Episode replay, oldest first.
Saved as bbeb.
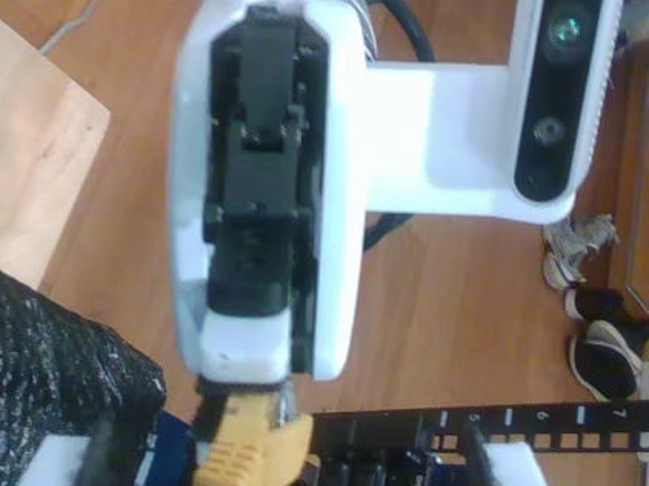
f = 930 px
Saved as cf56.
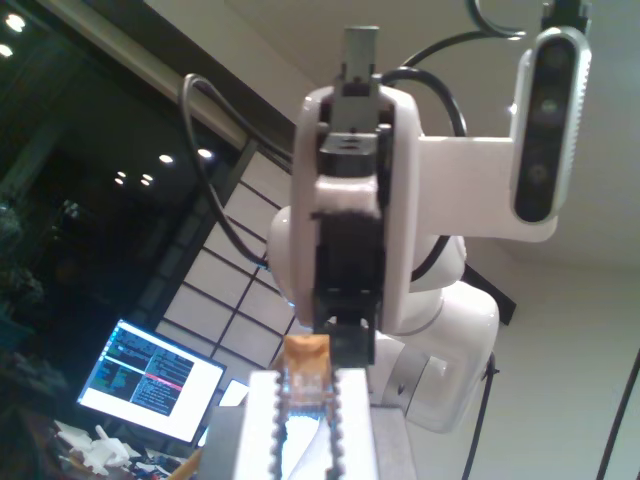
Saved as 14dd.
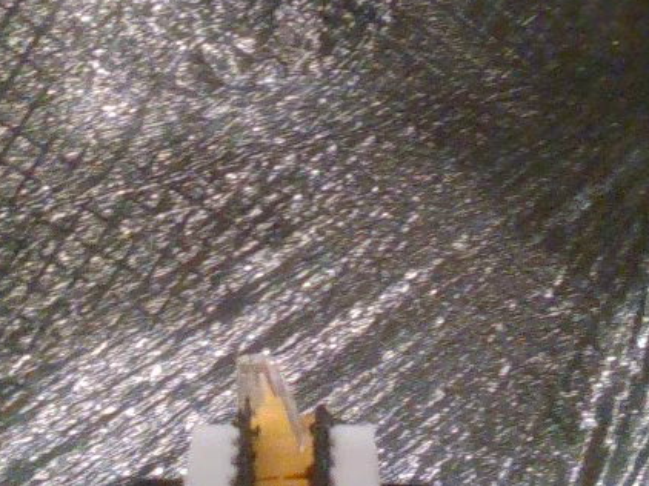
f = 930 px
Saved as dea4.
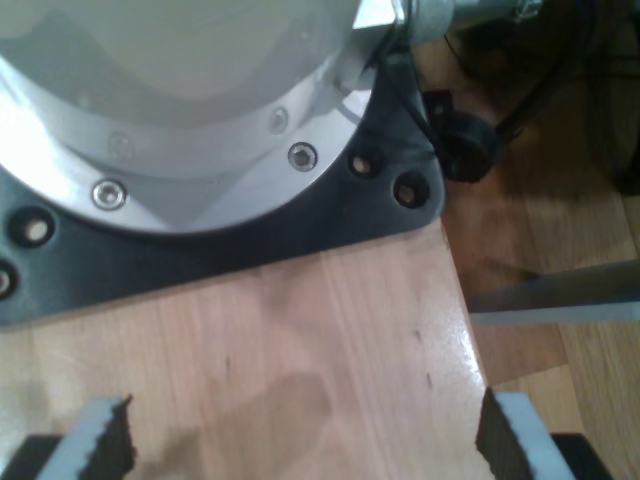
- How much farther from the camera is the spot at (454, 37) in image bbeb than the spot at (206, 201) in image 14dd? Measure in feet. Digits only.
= 8.9
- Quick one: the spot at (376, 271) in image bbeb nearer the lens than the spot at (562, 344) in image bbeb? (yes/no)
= Yes.
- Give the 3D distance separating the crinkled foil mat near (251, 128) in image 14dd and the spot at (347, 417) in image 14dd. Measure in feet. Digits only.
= 0.3
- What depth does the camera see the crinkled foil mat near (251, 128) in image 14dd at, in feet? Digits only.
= 0.9
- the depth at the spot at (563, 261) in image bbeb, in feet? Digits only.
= 10.9
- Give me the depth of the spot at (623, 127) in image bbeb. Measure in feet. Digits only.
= 12.2
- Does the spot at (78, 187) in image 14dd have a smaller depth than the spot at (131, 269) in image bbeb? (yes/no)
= Yes.
